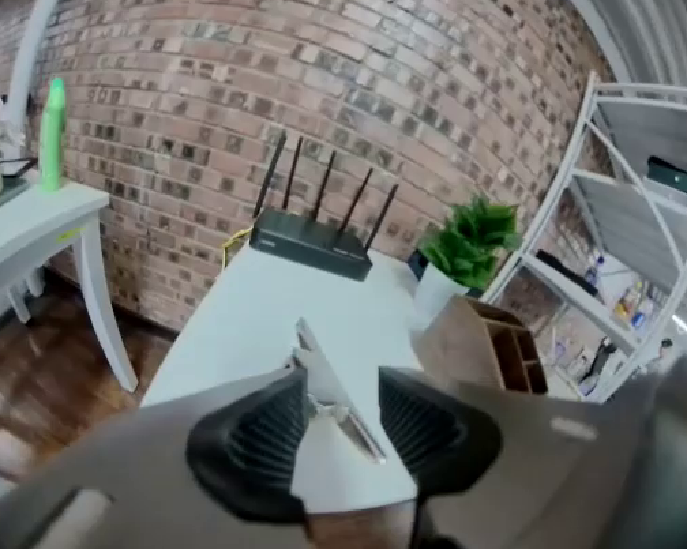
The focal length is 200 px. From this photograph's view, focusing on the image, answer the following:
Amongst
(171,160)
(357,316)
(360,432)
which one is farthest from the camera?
(171,160)

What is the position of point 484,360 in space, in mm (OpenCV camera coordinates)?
(159, 97, 200)

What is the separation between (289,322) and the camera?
0.25 metres

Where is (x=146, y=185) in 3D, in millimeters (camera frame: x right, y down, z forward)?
(-605, -272, 448)

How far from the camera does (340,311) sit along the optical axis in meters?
0.32

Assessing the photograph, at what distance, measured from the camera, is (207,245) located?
0.58 meters

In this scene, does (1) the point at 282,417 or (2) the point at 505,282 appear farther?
(2) the point at 505,282

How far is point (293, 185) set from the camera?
0.53 metres

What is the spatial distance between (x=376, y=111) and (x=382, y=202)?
258 mm

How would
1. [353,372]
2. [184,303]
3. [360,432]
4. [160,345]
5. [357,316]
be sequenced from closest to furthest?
[360,432] → [353,372] → [357,316] → [184,303] → [160,345]

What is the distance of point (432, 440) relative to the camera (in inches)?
2.60

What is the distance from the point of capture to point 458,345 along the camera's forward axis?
23.7 cm

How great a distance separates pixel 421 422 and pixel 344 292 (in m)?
0.30

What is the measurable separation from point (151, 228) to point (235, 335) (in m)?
0.65

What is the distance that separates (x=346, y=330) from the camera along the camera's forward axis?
28.7cm

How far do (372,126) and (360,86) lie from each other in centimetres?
11.2

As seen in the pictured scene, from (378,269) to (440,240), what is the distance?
0.592 ft

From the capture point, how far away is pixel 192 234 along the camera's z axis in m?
0.56

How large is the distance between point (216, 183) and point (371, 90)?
49.7 centimetres

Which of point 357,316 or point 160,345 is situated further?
point 160,345

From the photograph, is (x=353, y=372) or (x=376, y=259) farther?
(x=376, y=259)

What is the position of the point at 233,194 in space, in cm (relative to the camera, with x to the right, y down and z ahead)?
(-31.2, -23.0, 51.7)

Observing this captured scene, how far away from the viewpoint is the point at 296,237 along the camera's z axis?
1.194ft
